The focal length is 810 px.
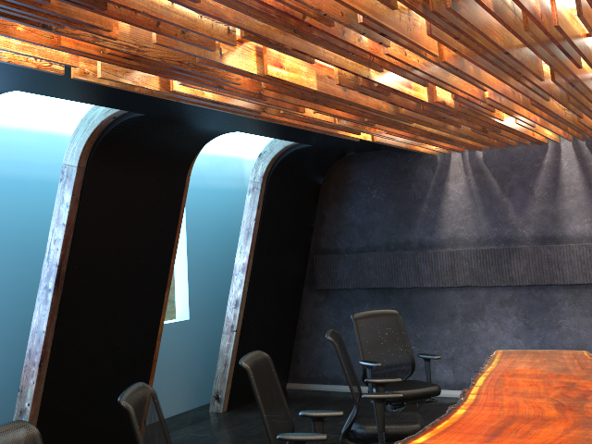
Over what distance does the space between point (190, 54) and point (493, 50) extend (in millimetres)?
1749

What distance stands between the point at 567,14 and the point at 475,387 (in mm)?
3018

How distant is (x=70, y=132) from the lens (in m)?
8.58

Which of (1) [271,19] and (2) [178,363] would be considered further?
(2) [178,363]

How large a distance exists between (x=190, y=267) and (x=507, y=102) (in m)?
5.07

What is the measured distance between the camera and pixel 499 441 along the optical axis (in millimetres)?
4727

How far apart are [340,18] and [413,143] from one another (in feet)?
18.2

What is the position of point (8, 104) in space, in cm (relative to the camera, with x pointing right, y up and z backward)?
(-284, 114, -778)

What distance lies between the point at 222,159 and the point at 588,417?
7008 millimetres

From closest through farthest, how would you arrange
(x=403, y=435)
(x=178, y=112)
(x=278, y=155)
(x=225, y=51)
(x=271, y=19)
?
(x=271, y=19) < (x=225, y=51) < (x=403, y=435) < (x=178, y=112) < (x=278, y=155)

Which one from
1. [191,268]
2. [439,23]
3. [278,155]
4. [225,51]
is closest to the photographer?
[439,23]

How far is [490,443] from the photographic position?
15.4 ft

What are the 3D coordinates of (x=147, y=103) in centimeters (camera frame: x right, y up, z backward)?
(-115, 91, -620)

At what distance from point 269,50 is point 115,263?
3482mm

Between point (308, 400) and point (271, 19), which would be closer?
point (271, 19)

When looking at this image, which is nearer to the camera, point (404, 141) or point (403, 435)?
point (403, 435)

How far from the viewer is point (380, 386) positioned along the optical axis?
6.93 meters

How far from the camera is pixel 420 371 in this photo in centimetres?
1077

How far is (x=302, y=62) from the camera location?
5.27 m

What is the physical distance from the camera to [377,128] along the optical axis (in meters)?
7.62

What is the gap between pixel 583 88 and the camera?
6.33 metres

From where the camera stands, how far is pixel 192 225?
10.6 metres

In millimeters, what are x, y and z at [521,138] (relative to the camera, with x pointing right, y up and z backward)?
(2604, 978, -9614)
